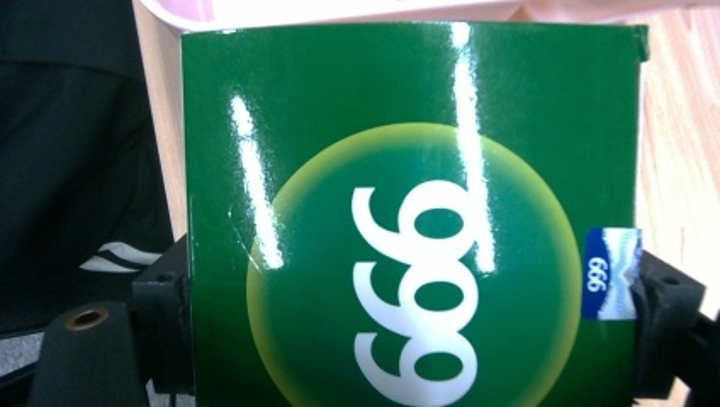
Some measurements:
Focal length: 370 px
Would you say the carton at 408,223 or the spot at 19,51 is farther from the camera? the spot at 19,51
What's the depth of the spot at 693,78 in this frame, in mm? ~305 mm
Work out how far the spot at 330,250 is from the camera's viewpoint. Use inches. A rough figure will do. ~2 in
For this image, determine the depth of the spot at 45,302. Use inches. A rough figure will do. ~14 in
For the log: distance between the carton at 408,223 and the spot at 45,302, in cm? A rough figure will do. ~43 cm
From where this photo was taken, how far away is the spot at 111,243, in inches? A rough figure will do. ~13 in
